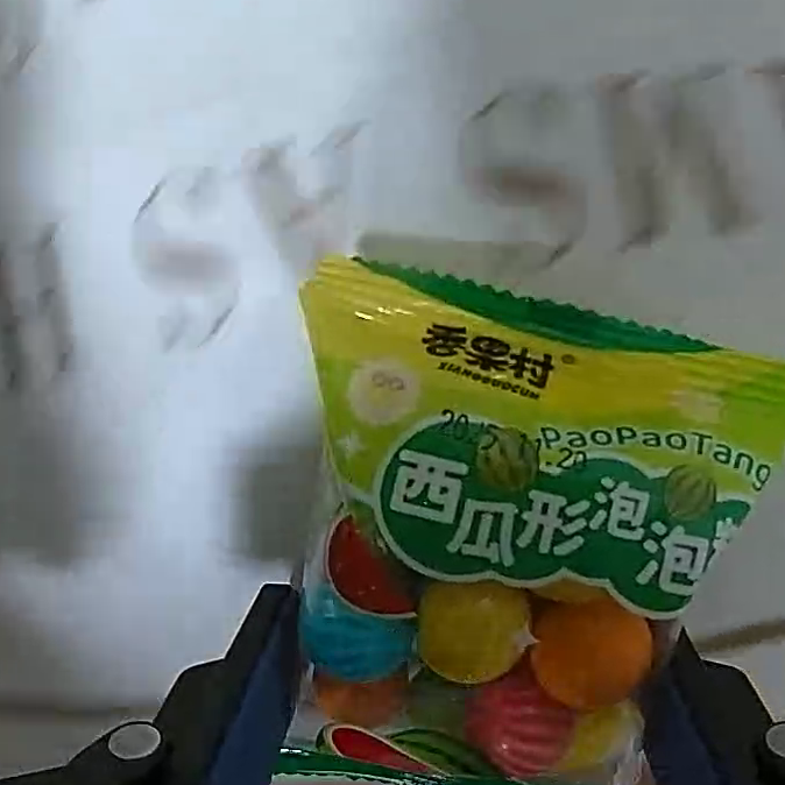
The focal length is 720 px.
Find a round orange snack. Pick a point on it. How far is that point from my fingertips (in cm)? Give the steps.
Where the fingertips would meet: at (464, 617), depth ~ 12.9 cm
Round orange snack: at (591, 653), depth ~ 8.5 cm
Ahead = object depth - fingertip depth = 8.5 - 12.9 = -4.4 cm
Right of the fingertips ~ 1.5 cm
Down from the fingertips ~ -0.7 cm
Total distance = sqrt(ahead**2 + right**2 + down**2) = sqrt((-4.4)**2 + 1.5**2 + (-0.7)**2) = 4.7 cm
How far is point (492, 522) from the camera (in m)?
0.09
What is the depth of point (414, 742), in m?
0.09
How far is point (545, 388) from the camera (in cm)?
8.5
